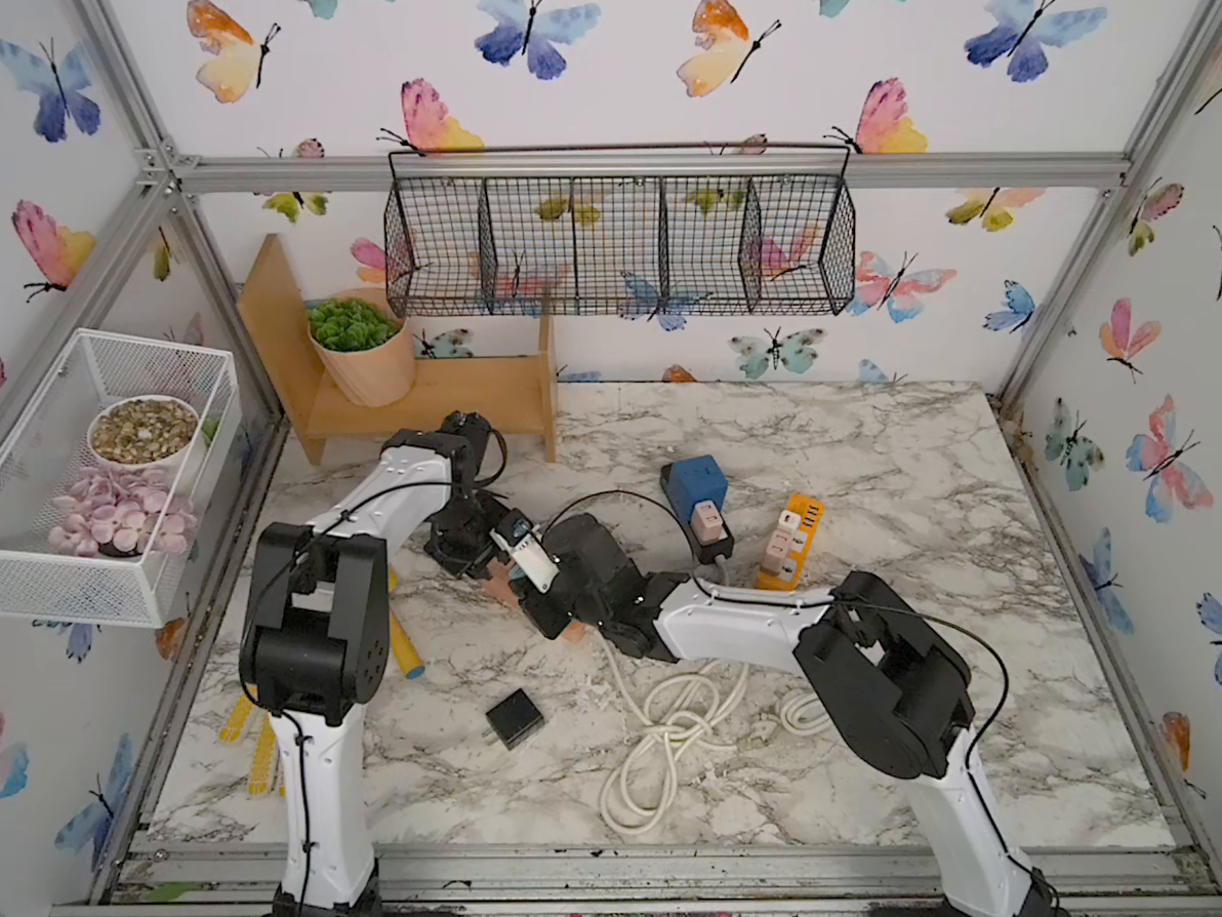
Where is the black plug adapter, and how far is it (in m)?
(513, 717), 0.884 m
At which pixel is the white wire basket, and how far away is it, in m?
(116, 506), 0.632 m
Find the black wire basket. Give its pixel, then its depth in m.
(772, 229), 1.001 m
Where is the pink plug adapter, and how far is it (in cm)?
(707, 525), 99.0 cm
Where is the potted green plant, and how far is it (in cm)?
(362, 340), 103.1 cm
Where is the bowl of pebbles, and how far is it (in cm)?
(147, 431), 72.5 cm
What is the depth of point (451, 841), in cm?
82.3
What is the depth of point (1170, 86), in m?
0.869
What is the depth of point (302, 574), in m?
0.599
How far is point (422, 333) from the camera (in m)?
1.202
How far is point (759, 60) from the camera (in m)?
0.879
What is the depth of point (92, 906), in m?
0.831
